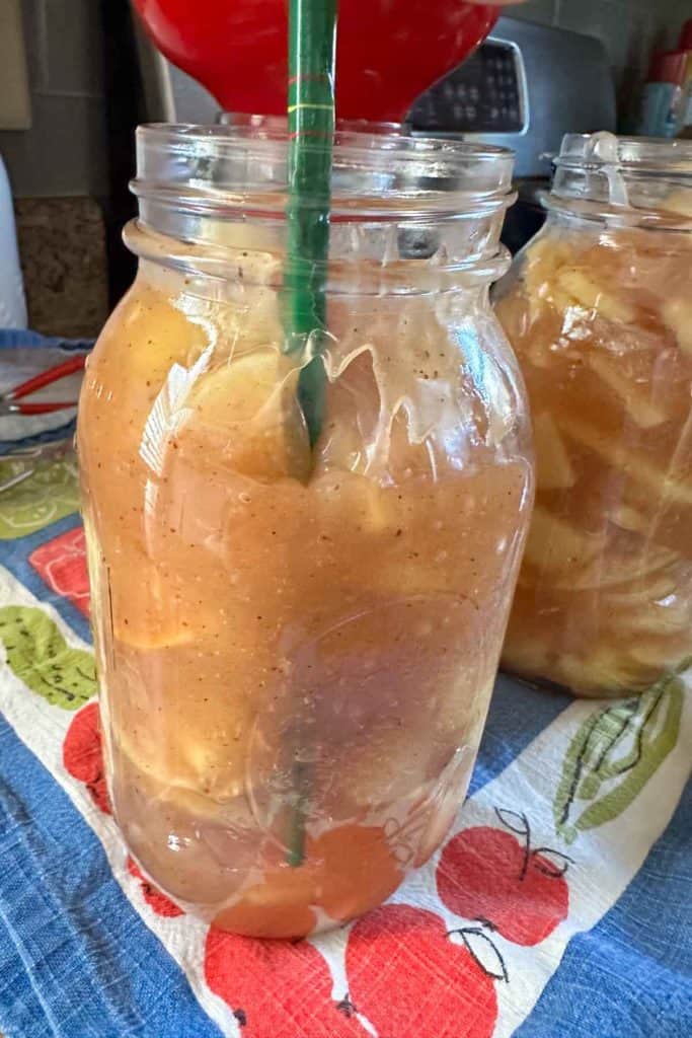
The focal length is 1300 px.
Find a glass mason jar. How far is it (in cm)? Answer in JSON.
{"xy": [297, 543], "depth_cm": 25.5}
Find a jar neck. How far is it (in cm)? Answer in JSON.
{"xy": [340, 269], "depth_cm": 25.2}
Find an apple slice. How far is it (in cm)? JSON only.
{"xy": [252, 416], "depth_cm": 25.4}
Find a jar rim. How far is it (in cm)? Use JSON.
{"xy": [358, 170], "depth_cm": 24.7}
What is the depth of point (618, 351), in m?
0.341
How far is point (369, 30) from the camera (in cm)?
25.1
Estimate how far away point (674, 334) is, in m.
0.339
